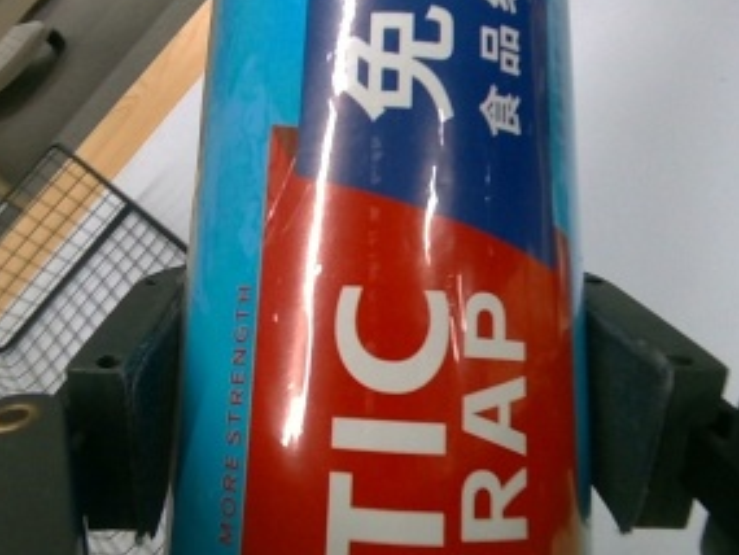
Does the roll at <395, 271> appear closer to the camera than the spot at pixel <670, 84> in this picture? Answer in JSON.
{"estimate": true}

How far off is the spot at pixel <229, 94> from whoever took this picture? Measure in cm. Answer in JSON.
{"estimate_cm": 7.6}

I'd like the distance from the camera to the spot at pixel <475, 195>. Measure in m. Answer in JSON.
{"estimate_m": 0.071}

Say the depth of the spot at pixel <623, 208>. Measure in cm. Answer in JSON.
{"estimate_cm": 29.4}

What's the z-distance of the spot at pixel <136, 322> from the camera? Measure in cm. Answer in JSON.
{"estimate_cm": 7.7}

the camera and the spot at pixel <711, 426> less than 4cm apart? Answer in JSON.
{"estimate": false}

